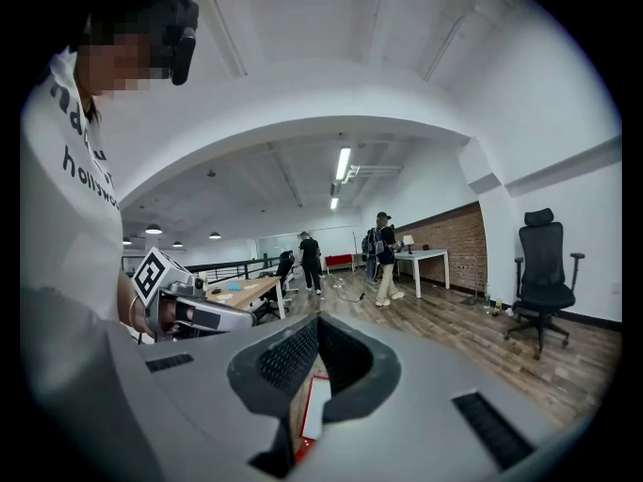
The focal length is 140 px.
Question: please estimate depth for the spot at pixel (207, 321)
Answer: roughly 0.14 metres

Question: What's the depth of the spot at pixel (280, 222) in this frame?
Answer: roughly 5.39 metres

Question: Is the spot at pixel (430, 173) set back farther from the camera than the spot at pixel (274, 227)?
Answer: no

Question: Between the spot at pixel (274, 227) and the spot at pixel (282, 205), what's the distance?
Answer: roughly 0.89 metres

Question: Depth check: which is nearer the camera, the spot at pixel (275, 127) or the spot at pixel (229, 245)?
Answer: the spot at pixel (275, 127)

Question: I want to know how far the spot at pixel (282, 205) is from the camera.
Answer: roughly 5.33 metres

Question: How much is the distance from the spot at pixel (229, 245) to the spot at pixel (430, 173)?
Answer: roughly 6.27 metres

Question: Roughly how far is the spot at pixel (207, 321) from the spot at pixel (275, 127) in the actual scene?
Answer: roughly 1.50 metres

